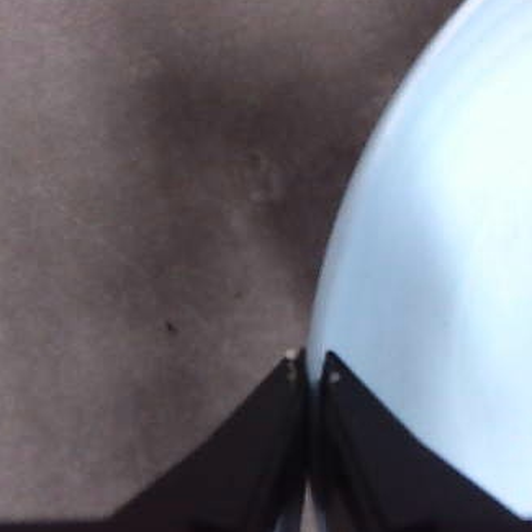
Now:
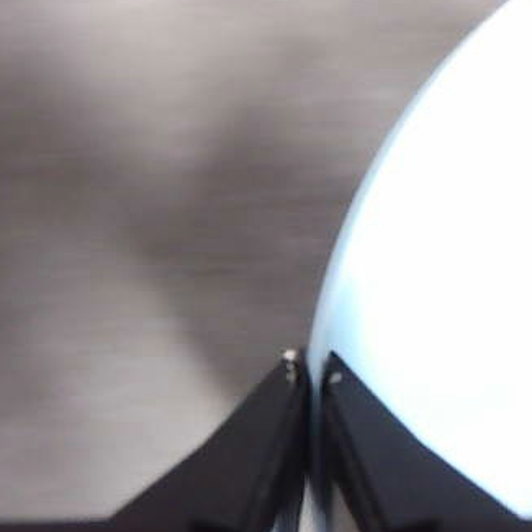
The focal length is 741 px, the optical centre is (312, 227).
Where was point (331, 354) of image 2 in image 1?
on the gripper
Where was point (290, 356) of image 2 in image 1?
on the gripper
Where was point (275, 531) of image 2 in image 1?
on the gripper
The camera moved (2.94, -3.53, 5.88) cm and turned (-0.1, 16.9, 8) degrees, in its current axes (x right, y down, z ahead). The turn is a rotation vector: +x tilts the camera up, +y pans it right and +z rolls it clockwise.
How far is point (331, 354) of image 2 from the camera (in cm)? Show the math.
In image 1: it moves with the camera, so can't triangulate
Estimated depth ≈ 12.7 cm
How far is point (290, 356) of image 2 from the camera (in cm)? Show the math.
In image 1: it moves with the camera, so can't triangulate
Estimated depth ≈ 12.8 cm
